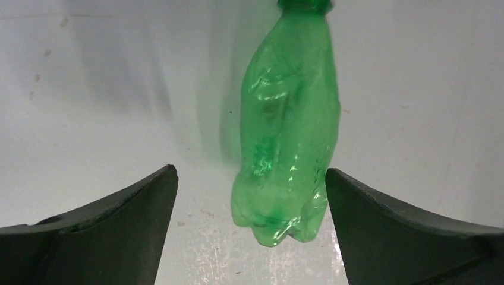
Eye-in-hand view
To center on the green bottle near column 291, row 109, the arm must translate right.
The remaining forward travel before the fingers are even with the green bottle near column 291, row 109 is 2.9 centimetres.
